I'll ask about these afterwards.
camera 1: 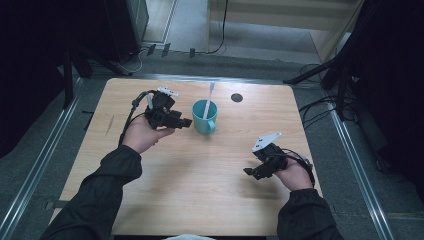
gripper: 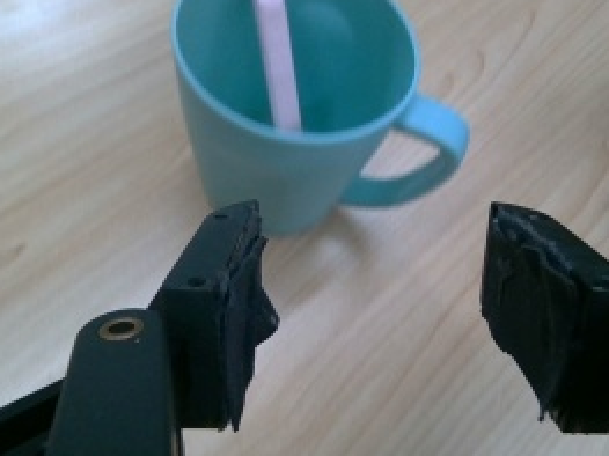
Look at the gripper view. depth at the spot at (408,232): 26.5 centimetres
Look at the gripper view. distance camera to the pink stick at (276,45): 18.4 centimetres
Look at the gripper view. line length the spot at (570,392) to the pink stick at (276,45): 15.1 centimetres
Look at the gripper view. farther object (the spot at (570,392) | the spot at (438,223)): the spot at (438,223)
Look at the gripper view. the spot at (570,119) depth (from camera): 31.9 centimetres
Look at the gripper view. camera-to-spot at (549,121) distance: 31.5 centimetres
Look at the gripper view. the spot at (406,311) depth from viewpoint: 24.8 centimetres
